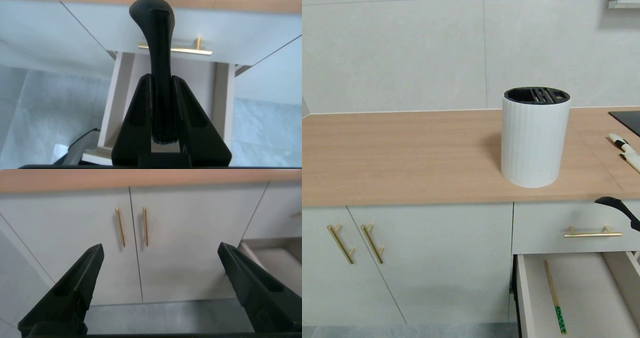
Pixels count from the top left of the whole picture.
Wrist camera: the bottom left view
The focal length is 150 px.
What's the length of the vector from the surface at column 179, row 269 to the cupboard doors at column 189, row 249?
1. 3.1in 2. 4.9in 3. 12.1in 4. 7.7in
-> 2.
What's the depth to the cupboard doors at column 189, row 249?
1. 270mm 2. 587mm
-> 2.
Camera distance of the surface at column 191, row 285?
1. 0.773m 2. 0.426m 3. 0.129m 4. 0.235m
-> 1.
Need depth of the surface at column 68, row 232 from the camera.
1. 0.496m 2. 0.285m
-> 1.
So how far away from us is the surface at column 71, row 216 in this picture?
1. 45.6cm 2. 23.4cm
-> 1.
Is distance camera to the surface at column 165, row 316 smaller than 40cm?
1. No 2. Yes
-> 1.
